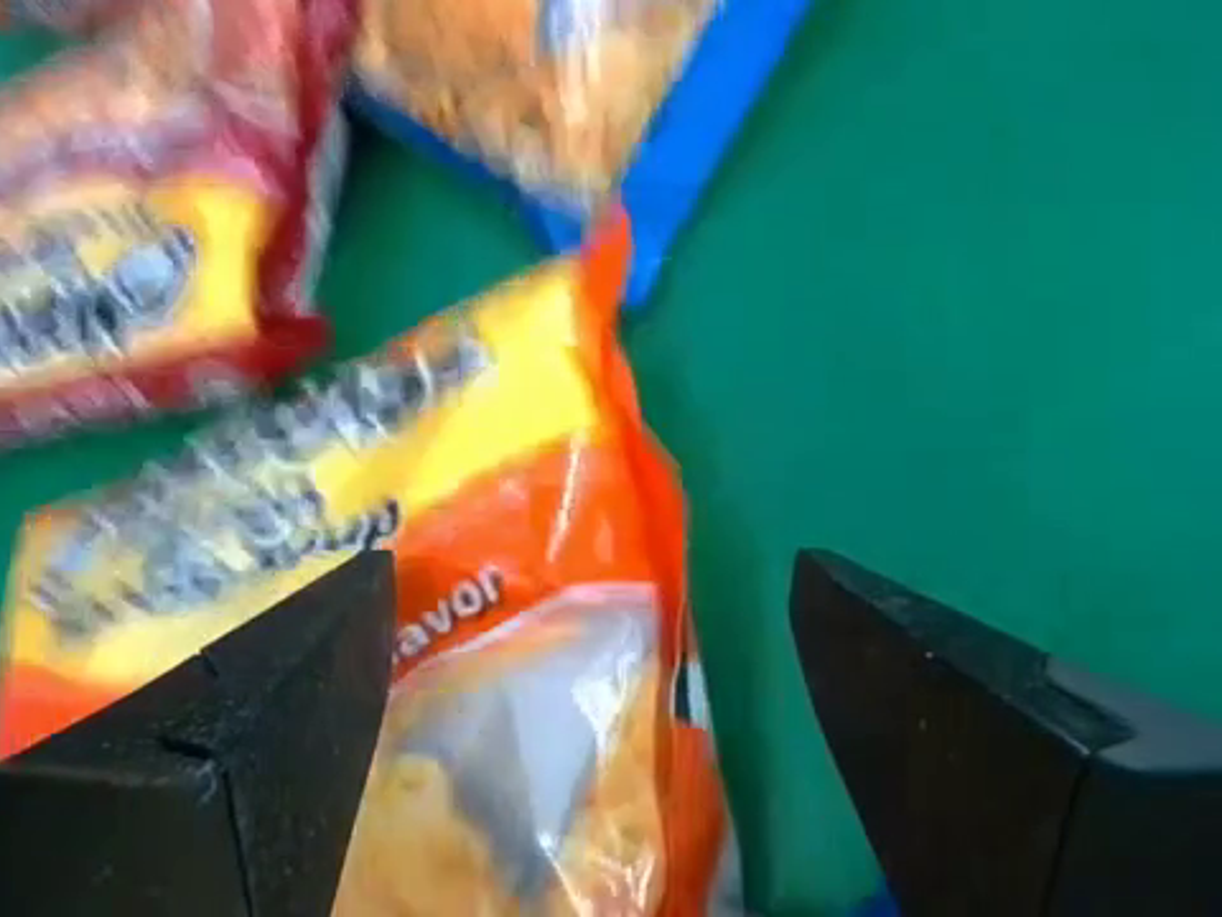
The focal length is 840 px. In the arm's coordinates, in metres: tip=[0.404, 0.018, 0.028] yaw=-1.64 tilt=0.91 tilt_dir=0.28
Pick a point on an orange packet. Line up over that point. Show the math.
Orange packet: pixel (566, 513)
Spot straight below the gripper: (613, 602)
Offset right in the picture ≈ -0.003 m
Offset up in the picture ≈ 0.010 m
Picture right, in the arm's axes = (cos(yaw), sin(yaw)) = (cos(-1.64), sin(-1.64)) = (-0.069, -0.998)
Picture up, in the arm's axes = (-sin(yaw), cos(yaw)) = (0.998, -0.069)
Move = offset right × picture right + offset up × picture up = -0.003 × (-0.069, -0.998) + 0.010 × (0.998, -0.069) = (0.010, 0.002) m
New position = tip + move = (0.404, 0.018) + (0.010, 0.002) = (0.414, 0.020) m
Length of the move = √(0.010² + 0.002²) = 0.010 m
Lined up already (within 0.02 m)? 0.010 < 0.02, so yes
